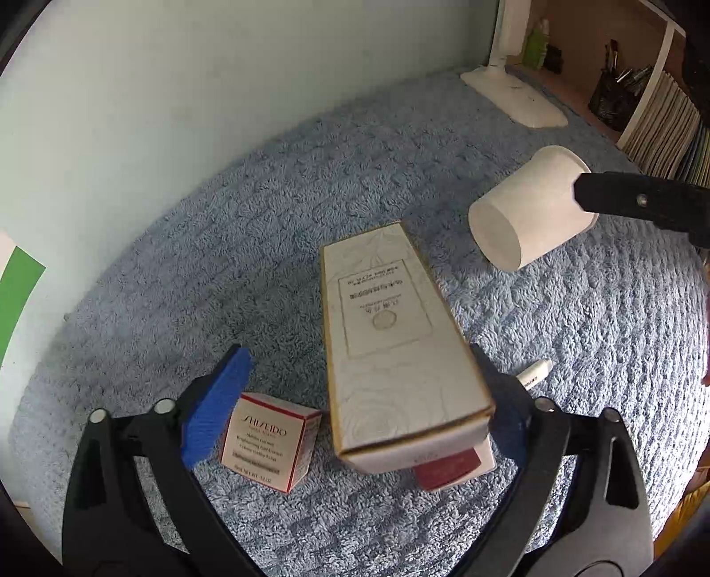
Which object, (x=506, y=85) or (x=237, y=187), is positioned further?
(x=506, y=85)

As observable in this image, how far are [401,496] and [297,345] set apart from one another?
11.7cm

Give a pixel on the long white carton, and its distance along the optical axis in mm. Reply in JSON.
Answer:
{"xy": [391, 351], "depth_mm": 89}

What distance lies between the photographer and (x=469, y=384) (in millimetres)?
73

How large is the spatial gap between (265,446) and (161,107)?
259 mm

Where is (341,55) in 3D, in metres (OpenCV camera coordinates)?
(-0.016, -0.235, 0.219)

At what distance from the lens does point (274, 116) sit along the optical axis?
0.237m

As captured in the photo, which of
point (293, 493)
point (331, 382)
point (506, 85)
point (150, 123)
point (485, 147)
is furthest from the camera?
point (506, 85)

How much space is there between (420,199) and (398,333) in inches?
5.64

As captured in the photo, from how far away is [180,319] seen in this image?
181 mm

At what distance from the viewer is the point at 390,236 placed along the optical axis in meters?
0.142

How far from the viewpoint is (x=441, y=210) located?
201 mm

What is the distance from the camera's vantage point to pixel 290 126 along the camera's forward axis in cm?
25.8

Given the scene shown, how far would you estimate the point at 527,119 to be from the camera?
0.252m

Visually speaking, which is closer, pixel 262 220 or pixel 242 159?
pixel 262 220

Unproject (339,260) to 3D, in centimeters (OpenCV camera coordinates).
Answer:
(-0.9, -0.9, 13.8)

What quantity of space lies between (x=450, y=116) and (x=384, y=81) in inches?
3.87

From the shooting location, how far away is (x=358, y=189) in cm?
21.5
